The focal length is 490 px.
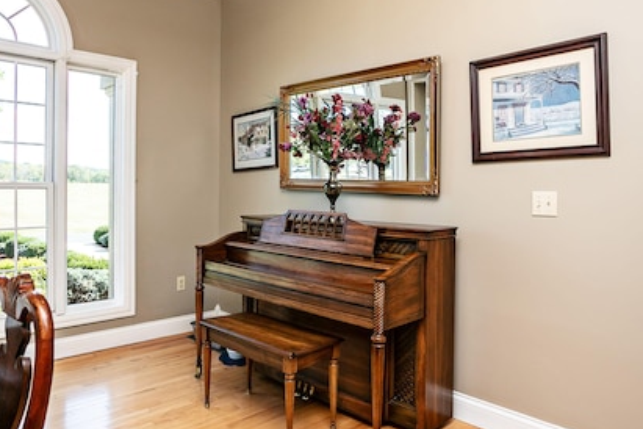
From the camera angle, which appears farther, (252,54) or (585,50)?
(252,54)

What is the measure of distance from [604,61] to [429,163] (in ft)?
3.14

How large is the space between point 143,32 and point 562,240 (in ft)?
11.2

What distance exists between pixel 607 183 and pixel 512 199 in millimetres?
430

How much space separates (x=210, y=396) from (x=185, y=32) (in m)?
2.90

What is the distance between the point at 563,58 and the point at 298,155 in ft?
5.35

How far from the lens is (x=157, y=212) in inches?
159

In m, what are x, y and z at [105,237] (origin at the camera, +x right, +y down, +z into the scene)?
(-1.67, 0.17, 3.89)

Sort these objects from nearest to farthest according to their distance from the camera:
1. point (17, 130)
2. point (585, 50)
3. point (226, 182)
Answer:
point (585, 50) → point (17, 130) → point (226, 182)

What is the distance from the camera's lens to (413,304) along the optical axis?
2299mm

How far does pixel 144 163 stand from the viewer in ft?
12.9

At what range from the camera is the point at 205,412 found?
8.96ft

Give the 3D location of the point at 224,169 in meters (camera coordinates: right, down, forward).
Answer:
(-0.85, -0.40, 4.32)

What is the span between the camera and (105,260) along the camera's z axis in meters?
3.90

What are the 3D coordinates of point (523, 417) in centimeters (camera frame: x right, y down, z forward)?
(96, 96, 233)

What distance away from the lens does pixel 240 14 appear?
406 centimetres

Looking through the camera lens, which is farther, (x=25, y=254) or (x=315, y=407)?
(x=25, y=254)

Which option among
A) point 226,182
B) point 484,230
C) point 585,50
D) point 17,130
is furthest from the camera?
point 226,182

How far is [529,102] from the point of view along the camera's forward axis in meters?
2.24

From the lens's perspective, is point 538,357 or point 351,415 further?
point 351,415

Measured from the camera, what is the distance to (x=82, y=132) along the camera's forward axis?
371 centimetres

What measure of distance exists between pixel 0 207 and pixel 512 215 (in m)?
3.27

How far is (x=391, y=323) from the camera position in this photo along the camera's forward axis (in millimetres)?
2169
